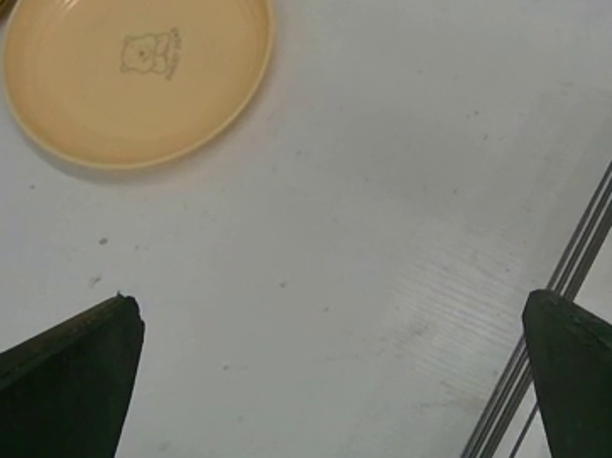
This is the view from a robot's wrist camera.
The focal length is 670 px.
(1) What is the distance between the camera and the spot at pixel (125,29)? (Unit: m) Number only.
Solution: 0.505
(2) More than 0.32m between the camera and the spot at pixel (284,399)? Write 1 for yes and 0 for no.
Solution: 1
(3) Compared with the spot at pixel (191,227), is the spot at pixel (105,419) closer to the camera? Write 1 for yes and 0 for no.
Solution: 1
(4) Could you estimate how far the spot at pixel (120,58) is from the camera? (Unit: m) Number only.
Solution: 0.499
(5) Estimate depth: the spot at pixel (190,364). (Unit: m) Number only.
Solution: 0.432
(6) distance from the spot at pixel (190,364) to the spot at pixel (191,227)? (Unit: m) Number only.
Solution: 0.091
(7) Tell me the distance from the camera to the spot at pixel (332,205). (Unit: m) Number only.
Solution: 0.448
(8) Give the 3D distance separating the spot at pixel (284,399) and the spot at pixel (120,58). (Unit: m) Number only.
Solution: 0.274
